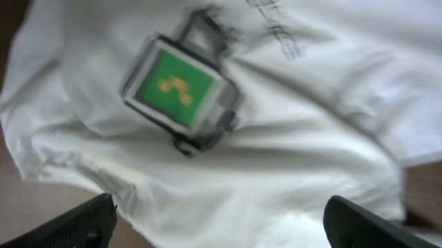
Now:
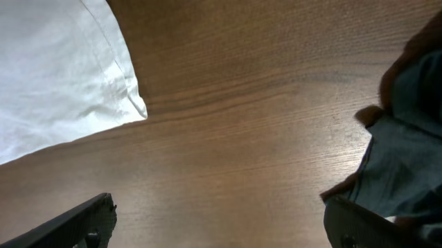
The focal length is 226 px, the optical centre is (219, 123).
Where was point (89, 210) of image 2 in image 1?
on the gripper
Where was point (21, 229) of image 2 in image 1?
[43, 208]
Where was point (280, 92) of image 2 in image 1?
[428, 189]
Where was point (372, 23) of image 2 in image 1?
out of view
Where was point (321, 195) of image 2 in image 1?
out of view
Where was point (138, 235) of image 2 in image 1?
out of view
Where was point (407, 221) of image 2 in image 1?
out of view
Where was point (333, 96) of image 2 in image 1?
out of view
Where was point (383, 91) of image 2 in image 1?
out of view
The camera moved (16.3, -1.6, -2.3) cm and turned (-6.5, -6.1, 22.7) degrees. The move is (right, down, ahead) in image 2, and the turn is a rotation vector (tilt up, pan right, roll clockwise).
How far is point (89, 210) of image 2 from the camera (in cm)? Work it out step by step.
In image 1: it moves with the camera, so can't triangulate
Depth ~ 7.7 cm
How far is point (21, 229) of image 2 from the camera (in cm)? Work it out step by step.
In image 1: (43, 208)
Lens distortion: small
With the camera's turn undone = (43, 208) rotated by (6.5, 6.1, -22.7) degrees = (121, 226)
Shift in x = 121 - 21 = 100 px
Pixels from centre = 121 - 219 = -98 px
Depth = (focal length * move right - pixels from centre * move ahead) / shift = (226 * 16.3 - (-98) * (-2.3)) / 100 = (3683.8 - 225.4) / 100 = 3458.4 / 100 = 34.6 cm
